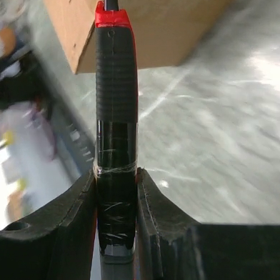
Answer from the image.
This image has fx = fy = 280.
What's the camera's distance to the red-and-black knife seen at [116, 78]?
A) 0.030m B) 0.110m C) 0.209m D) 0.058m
B)
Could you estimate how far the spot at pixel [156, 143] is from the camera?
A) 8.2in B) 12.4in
B)
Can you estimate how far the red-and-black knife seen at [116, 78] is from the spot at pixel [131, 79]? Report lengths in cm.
0.6cm
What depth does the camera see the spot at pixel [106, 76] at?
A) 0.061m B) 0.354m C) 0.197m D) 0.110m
D)
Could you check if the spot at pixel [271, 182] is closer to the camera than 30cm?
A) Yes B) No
A)
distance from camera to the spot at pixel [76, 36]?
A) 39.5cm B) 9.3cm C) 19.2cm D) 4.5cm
C)
